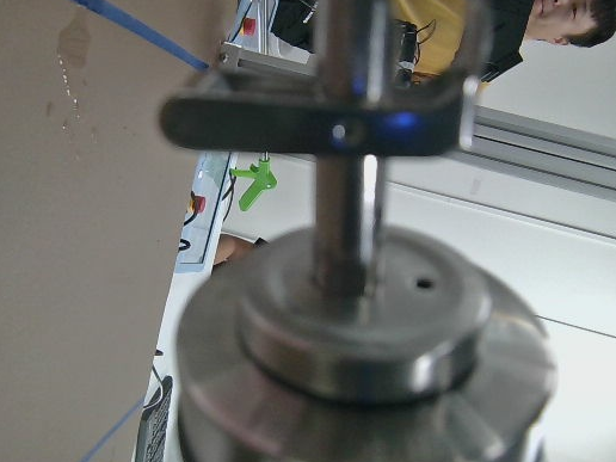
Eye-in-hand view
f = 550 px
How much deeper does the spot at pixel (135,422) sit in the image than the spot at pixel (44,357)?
284 millimetres
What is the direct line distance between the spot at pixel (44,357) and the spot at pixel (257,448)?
343 millimetres
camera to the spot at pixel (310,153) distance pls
109 millimetres
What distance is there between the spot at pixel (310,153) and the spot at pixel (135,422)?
657 millimetres
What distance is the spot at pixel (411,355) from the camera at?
108 millimetres
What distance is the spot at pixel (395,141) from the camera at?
108 millimetres
